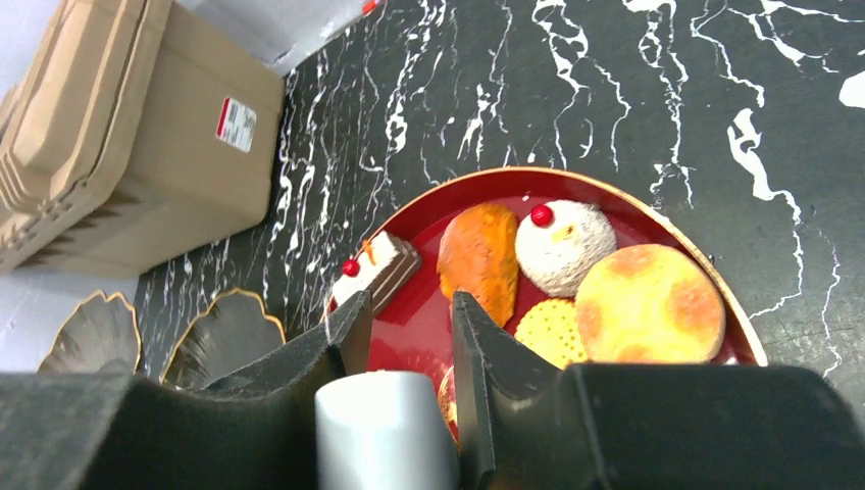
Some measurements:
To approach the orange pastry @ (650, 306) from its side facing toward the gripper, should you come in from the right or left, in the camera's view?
left
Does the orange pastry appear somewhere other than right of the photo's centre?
no
